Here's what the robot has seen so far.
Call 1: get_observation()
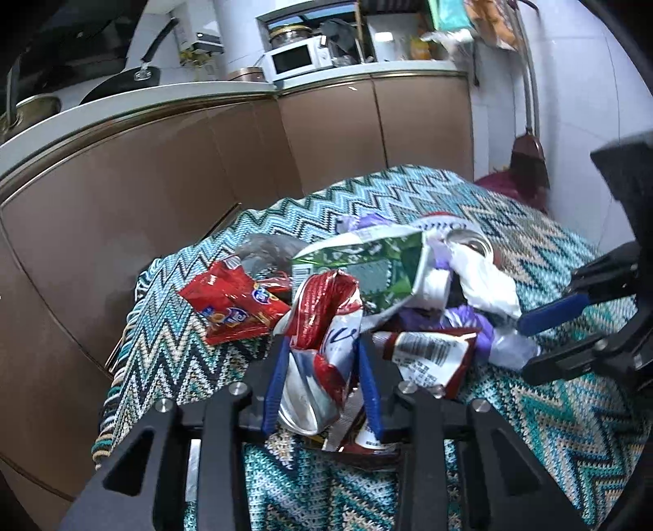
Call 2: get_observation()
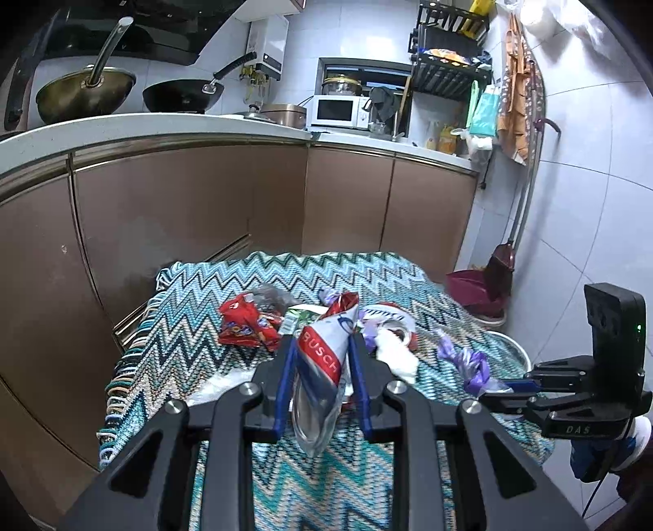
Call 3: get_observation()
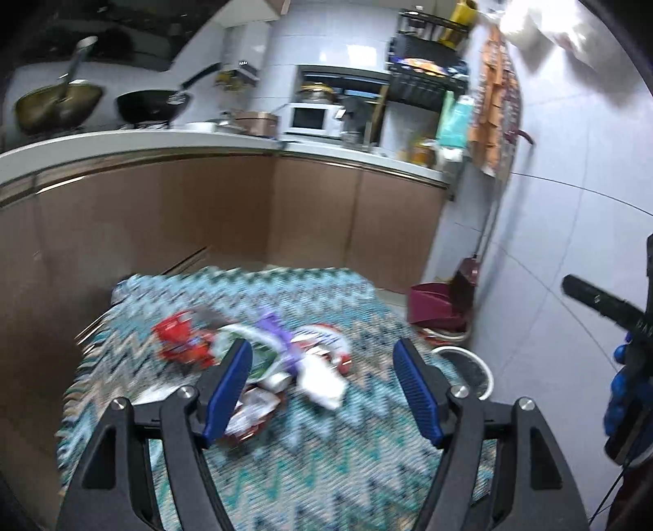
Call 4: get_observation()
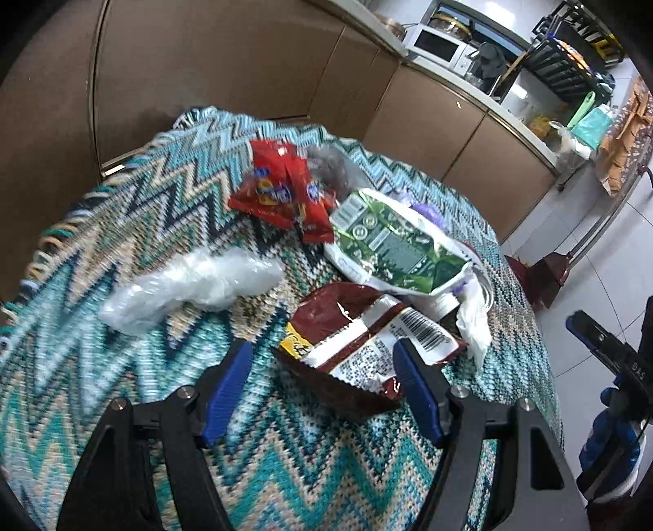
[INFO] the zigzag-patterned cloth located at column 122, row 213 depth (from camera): 15.2 cm
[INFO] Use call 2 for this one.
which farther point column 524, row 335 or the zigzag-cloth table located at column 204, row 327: point column 524, row 335
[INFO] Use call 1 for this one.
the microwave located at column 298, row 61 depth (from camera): 117.2 cm
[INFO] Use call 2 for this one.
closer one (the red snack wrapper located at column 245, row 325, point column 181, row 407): point column 181, row 407
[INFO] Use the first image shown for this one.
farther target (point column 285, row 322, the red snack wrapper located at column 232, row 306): the red snack wrapper located at column 232, row 306
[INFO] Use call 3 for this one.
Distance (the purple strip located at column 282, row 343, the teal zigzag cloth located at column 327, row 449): 15.2 cm
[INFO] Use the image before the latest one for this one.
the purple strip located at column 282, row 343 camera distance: 32.4 cm
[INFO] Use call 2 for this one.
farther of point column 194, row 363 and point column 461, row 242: point column 461, row 242
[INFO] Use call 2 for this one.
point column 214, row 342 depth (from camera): 32.8 cm
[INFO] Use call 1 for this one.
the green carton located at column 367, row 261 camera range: 17.5 cm
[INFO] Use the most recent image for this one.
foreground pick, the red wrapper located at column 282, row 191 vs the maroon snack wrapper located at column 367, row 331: the maroon snack wrapper
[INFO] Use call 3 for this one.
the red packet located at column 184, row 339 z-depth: 29.0 cm
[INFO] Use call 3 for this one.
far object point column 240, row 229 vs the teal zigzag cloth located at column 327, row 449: point column 240, row 229
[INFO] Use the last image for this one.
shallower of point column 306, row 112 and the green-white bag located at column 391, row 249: the green-white bag located at column 391, row 249
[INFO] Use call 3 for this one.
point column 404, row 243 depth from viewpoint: 128.6 cm
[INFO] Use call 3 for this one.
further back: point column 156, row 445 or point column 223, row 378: point column 156, row 445
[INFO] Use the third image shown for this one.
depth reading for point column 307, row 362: 31.9 cm
